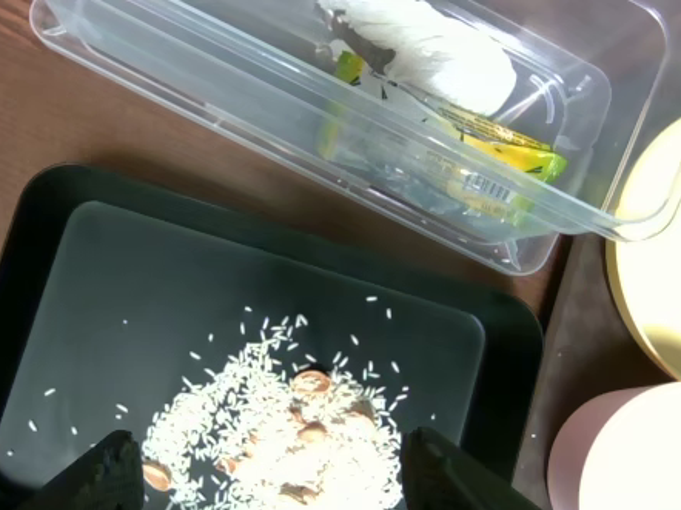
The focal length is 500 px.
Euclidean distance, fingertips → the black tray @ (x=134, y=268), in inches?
7.9
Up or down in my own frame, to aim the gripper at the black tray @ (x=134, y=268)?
down
